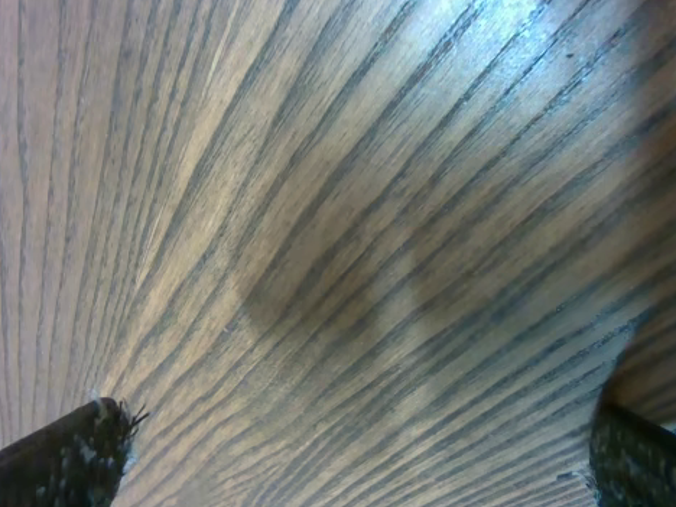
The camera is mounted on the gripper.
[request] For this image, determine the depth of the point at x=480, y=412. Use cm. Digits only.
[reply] 10.8
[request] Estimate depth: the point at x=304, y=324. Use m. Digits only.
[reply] 0.122
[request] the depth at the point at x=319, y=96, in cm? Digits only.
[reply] 9.1
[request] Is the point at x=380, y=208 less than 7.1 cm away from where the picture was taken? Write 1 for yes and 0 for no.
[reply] 0
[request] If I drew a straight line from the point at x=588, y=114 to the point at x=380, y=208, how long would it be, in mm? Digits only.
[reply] 41
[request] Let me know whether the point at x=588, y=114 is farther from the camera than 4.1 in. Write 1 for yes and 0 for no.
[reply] 0
